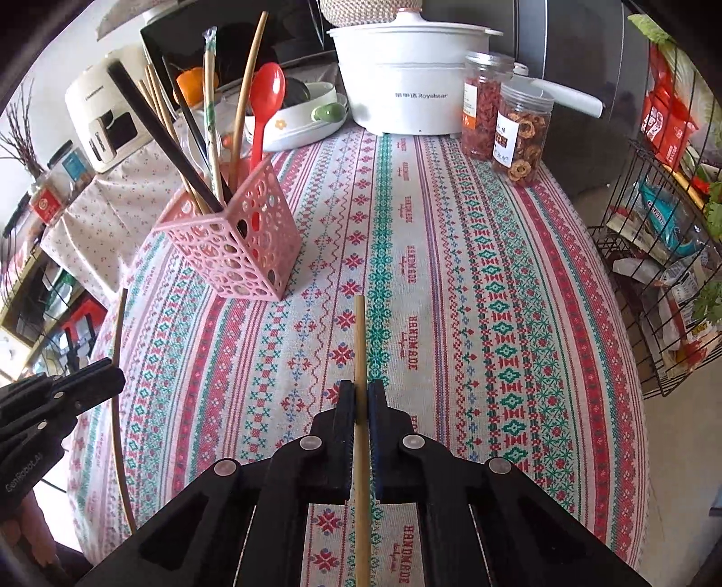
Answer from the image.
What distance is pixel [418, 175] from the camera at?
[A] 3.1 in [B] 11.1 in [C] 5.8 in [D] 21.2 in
B

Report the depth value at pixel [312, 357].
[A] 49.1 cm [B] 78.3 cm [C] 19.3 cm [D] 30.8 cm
C

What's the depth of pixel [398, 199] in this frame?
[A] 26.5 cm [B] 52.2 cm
A

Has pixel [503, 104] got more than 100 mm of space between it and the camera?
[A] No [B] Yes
B

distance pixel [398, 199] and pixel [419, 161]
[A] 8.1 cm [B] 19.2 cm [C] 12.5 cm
A

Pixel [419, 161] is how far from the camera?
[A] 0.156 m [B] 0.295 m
B

